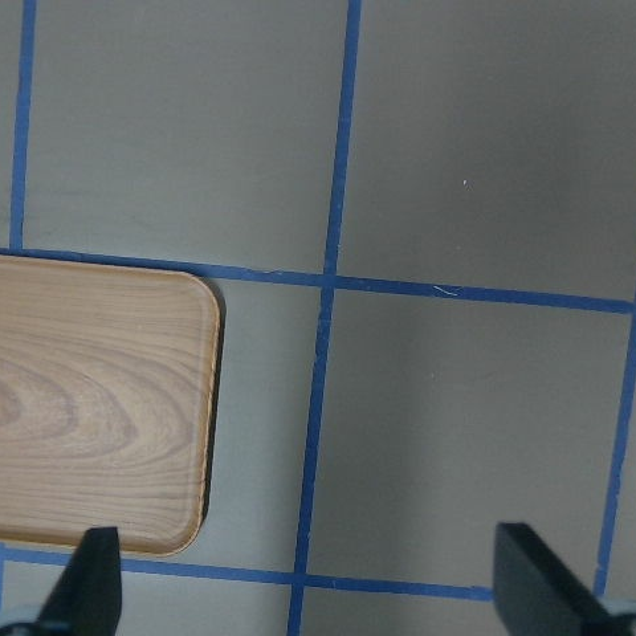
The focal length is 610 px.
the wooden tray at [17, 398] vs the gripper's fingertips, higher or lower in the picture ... higher
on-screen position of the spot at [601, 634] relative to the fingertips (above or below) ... below
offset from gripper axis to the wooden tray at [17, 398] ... left: 202 millimeters / down: 41 millimeters
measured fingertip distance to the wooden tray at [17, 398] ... 381 millimeters
